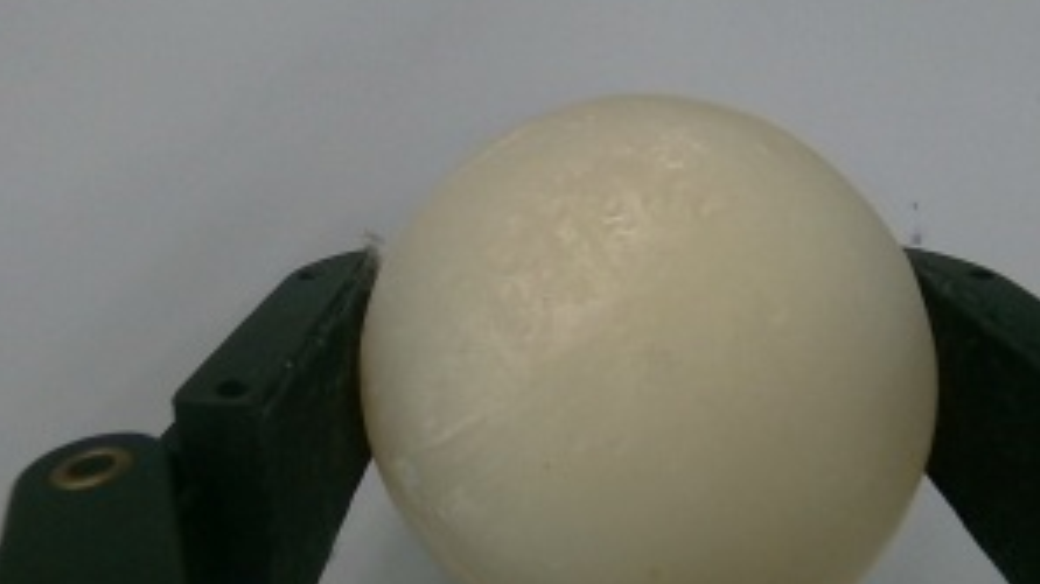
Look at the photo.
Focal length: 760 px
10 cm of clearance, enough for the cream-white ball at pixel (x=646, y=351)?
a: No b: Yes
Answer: b
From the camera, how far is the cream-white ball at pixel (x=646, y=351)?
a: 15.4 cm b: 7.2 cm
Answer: b
